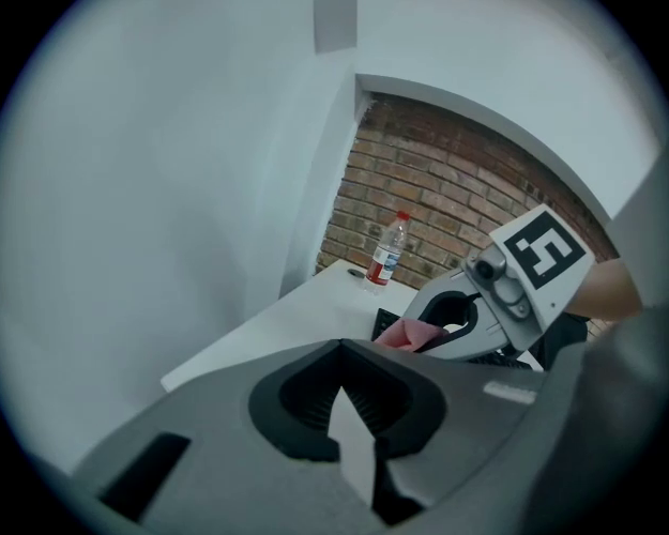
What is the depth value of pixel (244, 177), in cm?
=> 36.3 cm
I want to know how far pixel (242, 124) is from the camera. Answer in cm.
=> 28.6 cm
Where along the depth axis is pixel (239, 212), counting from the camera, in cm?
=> 40.1 cm
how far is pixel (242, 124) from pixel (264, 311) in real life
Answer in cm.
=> 44.1 cm
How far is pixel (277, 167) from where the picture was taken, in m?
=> 0.423 m
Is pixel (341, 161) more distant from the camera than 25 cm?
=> Yes
